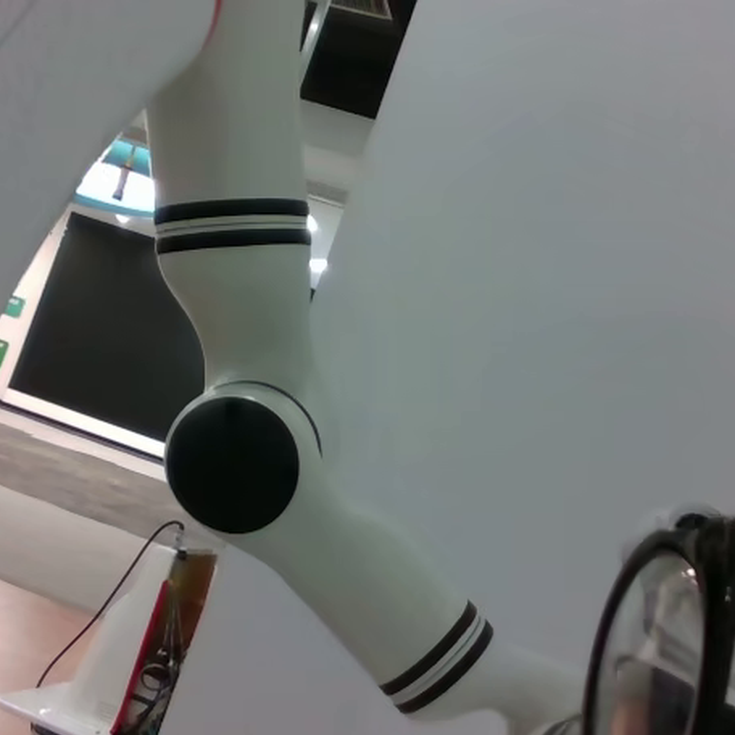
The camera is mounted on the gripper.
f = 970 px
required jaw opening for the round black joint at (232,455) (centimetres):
5.1
